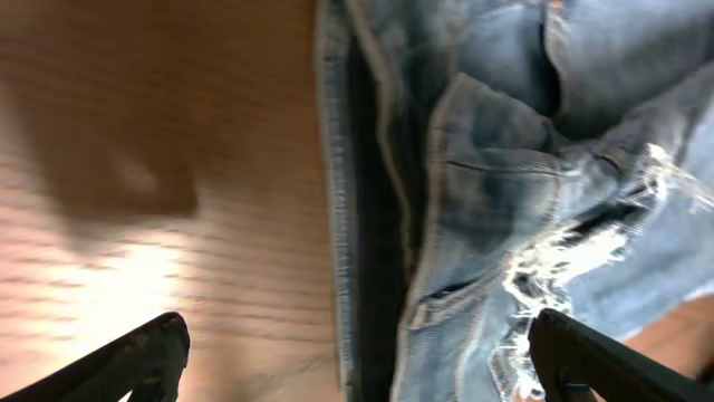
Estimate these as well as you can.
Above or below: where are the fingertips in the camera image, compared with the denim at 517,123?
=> The fingertips appear below the denim at 517,123 in the camera image.
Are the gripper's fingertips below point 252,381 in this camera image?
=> No.
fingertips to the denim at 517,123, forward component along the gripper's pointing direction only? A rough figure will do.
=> Looks like 10 cm.
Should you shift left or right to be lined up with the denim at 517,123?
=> Right.
